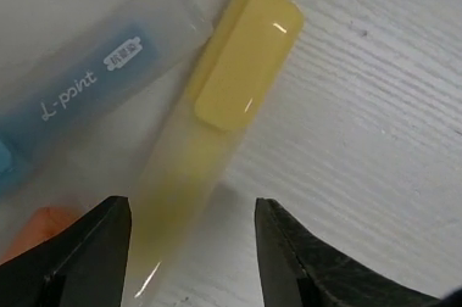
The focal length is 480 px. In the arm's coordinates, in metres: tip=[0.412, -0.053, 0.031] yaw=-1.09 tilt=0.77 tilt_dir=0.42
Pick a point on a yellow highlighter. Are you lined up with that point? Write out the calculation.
Yellow highlighter: at (245, 54)
Where the gripper would land, going straight down: (190, 201)
Gap right in the image ~ 0.018 m
Gap up in the image ~ 0.047 m
Image right, in the arm's axes = (cos(yaw), sin(yaw)) = (cos(-1.09), sin(-1.09)) = (0.462, -0.887)
Image up, in the arm's axes = (-sin(yaw), cos(yaw)) = (0.887, 0.462)
Move = gap right * image right + gap up * image up = 0.018 * (0.462, -0.887) + 0.047 * (0.887, 0.462) = (0.050, 0.006) m
Goal = tip + move = (0.412, -0.053) + (0.050, 0.006) = (0.462, -0.047) m
Distance to move = sqrt(0.050**2 + 0.006**2) = 0.050 m
Lined up (within 0.02 m)? 0.050 >= 0.02, so no
